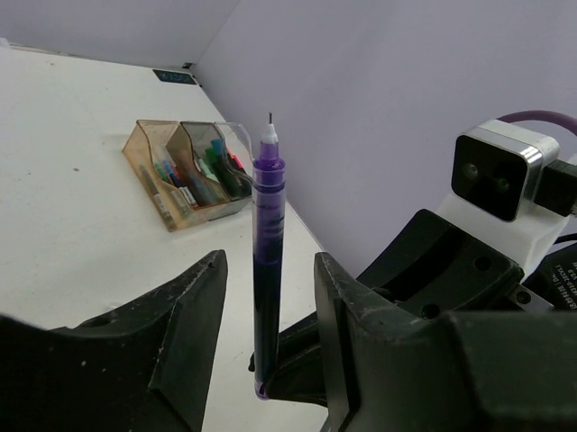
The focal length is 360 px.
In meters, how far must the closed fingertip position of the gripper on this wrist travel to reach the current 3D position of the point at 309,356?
0.044

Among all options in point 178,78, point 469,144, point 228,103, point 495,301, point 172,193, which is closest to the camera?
point 495,301

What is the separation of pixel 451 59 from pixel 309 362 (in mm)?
647

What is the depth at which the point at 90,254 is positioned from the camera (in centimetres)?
41.2

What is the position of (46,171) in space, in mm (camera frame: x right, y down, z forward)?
(-291, -59, 433)

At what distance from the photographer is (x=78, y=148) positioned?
485 millimetres

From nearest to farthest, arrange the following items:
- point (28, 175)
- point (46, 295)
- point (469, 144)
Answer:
point (469, 144) → point (46, 295) → point (28, 175)

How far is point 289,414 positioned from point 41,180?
0.434 m

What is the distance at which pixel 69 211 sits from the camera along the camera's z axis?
42.5 cm

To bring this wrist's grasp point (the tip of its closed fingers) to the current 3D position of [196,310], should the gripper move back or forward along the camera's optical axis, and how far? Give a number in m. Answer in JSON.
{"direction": "back", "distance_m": 0.047}

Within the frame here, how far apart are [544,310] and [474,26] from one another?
1.975 feet

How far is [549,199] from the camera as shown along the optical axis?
0.552 feet

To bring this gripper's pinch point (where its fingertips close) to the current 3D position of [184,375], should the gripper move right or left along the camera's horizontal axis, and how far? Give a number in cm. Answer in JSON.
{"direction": "left", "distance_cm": 2.0}

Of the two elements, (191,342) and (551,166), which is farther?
(551,166)

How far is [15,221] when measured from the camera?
14.83 inches

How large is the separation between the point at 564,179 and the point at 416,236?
70 mm

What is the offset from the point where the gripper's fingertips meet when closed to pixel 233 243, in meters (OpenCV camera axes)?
(-0.075, 0.023, 0.438)

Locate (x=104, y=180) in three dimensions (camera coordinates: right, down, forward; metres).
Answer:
(-0.244, -0.054, 0.484)

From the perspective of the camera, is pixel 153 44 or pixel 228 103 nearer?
pixel 153 44

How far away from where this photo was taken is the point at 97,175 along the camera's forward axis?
1.581ft

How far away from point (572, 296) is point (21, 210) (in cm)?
49.4

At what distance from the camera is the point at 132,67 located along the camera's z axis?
0.674 meters

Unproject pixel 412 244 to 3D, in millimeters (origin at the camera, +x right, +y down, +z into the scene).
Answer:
(68, 13, 185)

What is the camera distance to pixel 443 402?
41 millimetres

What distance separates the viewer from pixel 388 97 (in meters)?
0.679

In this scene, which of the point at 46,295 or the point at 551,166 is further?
the point at 46,295

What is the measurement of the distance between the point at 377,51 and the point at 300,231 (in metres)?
0.381
